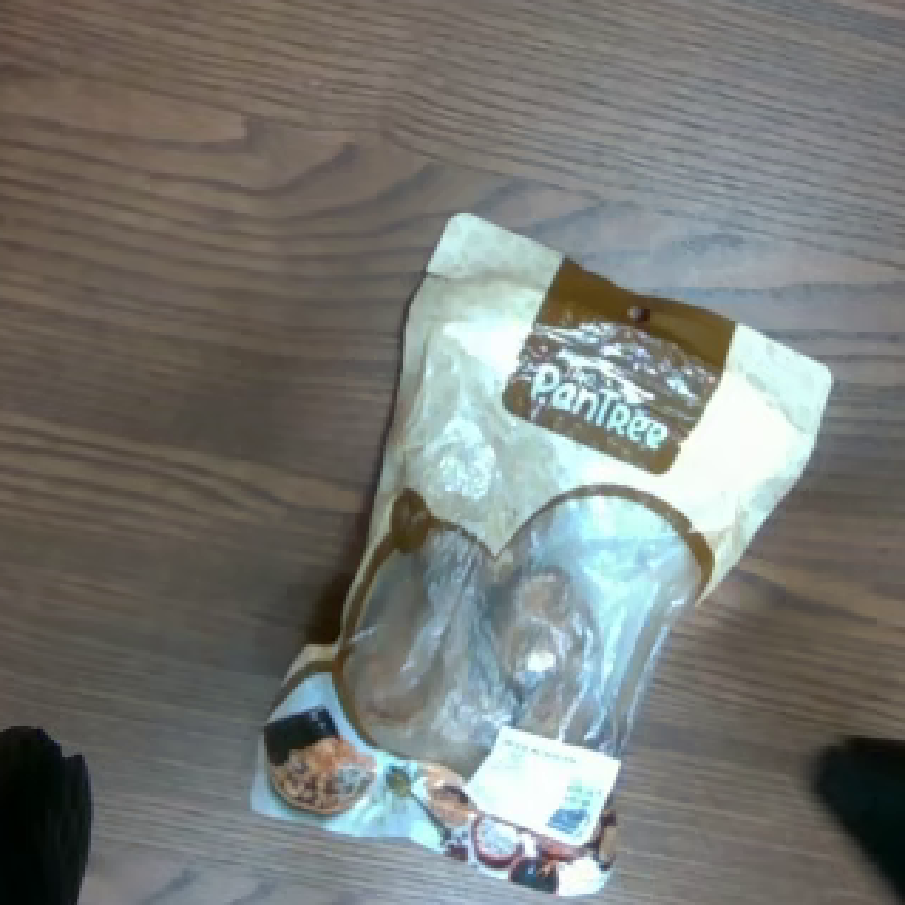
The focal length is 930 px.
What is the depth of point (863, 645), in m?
0.367
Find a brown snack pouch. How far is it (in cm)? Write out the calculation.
Location: (605, 415)
Opposite edges: (423, 844), (643, 299)
Apparent span = sqrt((643 - 423)^2 + (844 - 299)^2) = 588 px
True span ≈ 21.3 cm
Distance from the camera = focal length * true span / apparent span = 930 * 21.3 / 588 = 33.7 cm
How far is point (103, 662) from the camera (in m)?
0.345
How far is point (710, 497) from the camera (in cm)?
34.2
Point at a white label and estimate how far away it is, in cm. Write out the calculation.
Location: (543, 784)
Opposite edges: (483, 764), (604, 805)
Apparent span = sqrt((604 - 483)^2 + (805 - 764)^2) = 128 px
True span ≈ 4.7 cm
Distance from the camera = focal length * true span / apparent span = 930 * 4.7 / 128 = 34.1 cm
